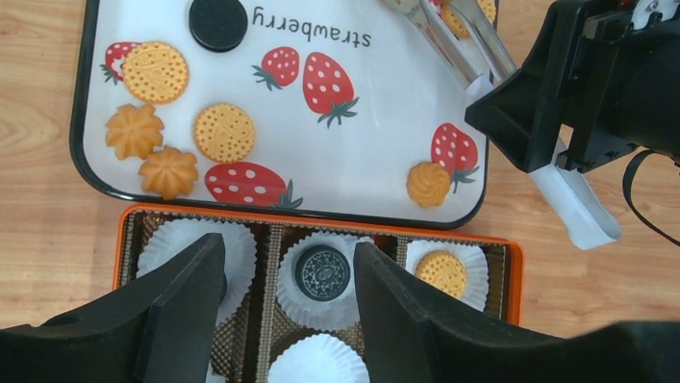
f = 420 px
Input: Can you tell me whether the strawberry-print plate or the golden round cookie at column 153, row 68 is closer to the camera?
Output: the golden round cookie
Input: Planning a pinch grasp on the golden round cookie at column 153, row 68: how wide is it?
Output: 0.047 metres
